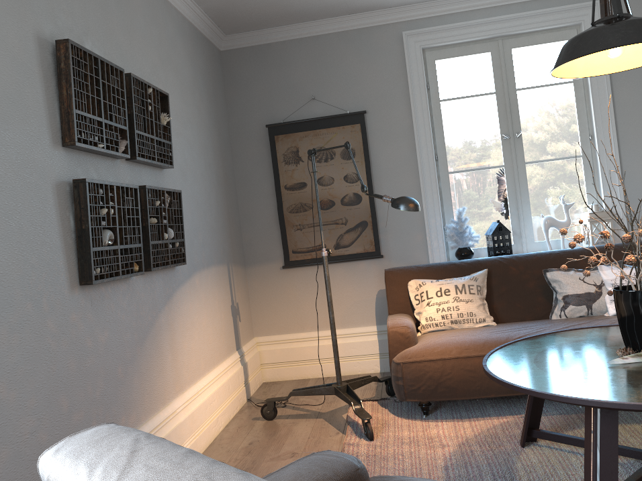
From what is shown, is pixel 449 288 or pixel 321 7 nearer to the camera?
pixel 449 288

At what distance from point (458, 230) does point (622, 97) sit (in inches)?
60.9

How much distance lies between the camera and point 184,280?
3.41m

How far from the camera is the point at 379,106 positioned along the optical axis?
4.56 m

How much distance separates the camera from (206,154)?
160 inches

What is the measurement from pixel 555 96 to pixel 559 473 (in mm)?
2924

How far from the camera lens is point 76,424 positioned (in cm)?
219

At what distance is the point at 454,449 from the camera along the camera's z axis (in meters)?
2.86

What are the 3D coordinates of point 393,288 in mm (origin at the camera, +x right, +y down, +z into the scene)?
(482, 322, 3981)

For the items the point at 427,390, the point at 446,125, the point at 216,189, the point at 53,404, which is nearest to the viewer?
the point at 53,404

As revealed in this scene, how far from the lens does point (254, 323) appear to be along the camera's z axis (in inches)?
187

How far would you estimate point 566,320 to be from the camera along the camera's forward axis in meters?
3.53

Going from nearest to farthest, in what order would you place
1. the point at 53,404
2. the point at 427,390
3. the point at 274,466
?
the point at 53,404, the point at 274,466, the point at 427,390

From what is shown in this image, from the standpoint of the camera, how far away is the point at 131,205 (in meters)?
2.68

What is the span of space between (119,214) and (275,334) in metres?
2.37

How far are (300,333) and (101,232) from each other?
252 centimetres

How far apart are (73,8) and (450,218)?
118 inches

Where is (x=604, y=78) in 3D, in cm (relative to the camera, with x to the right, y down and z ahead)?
(206, -118, 431)

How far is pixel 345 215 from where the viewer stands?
4.59m

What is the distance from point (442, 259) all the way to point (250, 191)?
1.59 metres

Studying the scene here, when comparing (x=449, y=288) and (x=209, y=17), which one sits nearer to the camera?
(x=449, y=288)

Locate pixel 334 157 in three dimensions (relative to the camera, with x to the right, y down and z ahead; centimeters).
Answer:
(10, -64, 458)

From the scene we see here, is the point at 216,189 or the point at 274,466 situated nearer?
the point at 274,466
